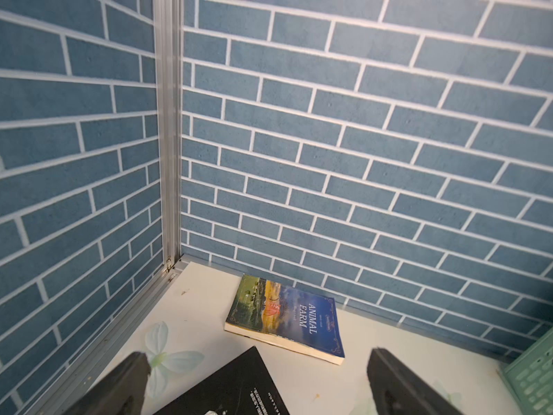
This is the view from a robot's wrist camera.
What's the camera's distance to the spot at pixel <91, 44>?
Along the camera's viewing axis, the spot at pixel <91, 44> is 29.0 cm out.
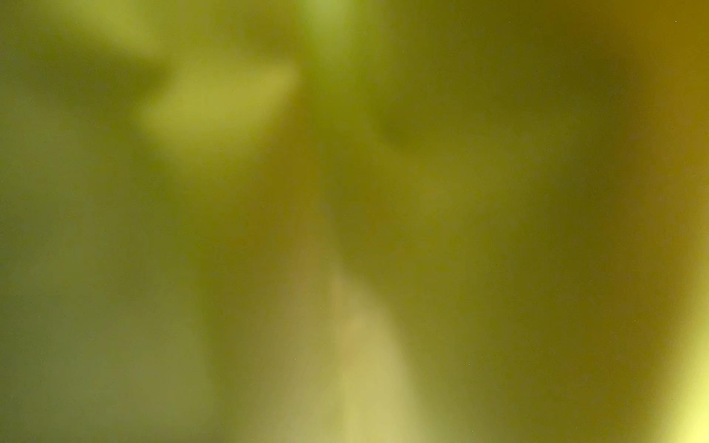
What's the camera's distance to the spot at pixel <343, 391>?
Along the camera's viewing axis, the spot at pixel <343, 391> is 4.8 cm out.
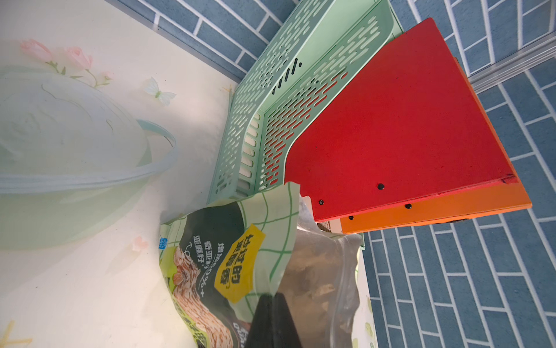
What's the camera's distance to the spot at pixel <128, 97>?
Along the camera's viewing axis, the spot at pixel <128, 97> is 28.2 cm out.
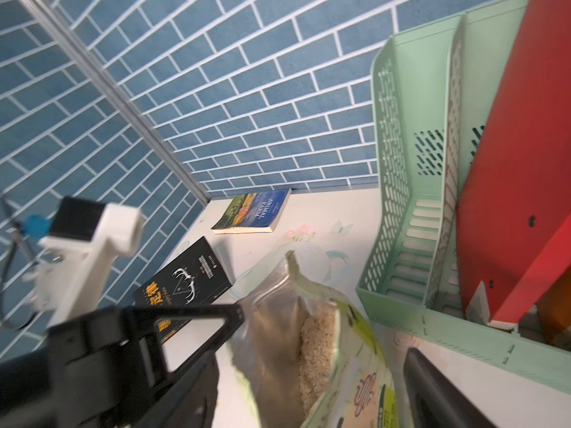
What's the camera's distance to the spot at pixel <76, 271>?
Along the camera's viewing axis, the spot at pixel <76, 271> is 16.4 cm out.
